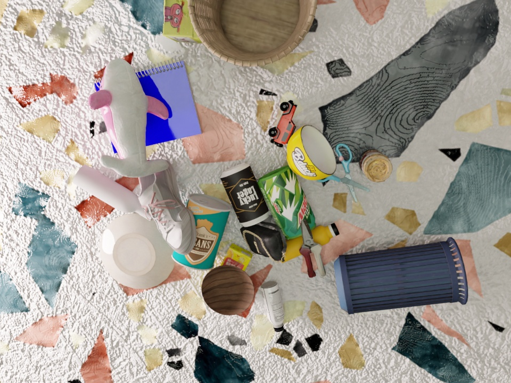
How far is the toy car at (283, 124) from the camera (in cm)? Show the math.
Edges: (292, 100), (273, 143)
True size ≈ 10.1 cm
Size in pixels = √((292 - 273)² + (143 - 100)²) = 47 px
Focal length ≈ 490 px
Depth = focal length × true size / size in pixels = 490 × 10.1 / 47 = 105.3 cm
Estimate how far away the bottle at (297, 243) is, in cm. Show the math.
Edges: (283, 257), (339, 232)
True size ≈ 13.6 cm
Size in pixels = √((339 - 283)² + (257 - 232)²) = 61 px
Depth = focal length × true size / size in pixels = 490 × 13.6 / 61 = 109.2 cm
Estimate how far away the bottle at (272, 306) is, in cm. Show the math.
Edges: (268, 281), (281, 331)
True size ≈ 12.0 cm
Size in pixels = √((281 - 268)² + (331 - 281)²) = 52 px
Depth = focal length × true size / size in pixels = 490 × 12.0 / 52 = 113.1 cm
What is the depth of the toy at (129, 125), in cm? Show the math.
Edges: (117, 58), (141, 177)
True size ≈ 25.7 cm
Size in pixels = √((141 - 117)² + (177 - 58)²) = 121 px
Depth = focal length × true size / size in pixels = 490 × 25.7 / 121 = 104.1 cm
